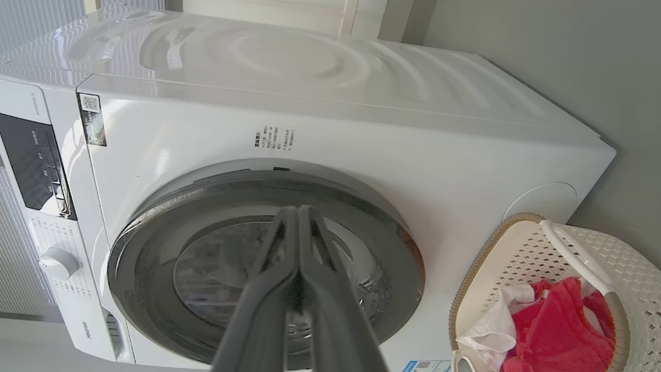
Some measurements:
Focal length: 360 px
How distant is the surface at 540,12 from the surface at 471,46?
8.2 inches
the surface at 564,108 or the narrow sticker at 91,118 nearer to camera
the narrow sticker at 91,118
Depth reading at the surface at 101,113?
14.5 inches
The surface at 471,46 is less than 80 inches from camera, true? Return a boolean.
true
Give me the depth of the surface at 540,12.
25.8 inches
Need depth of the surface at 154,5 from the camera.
42.2 inches
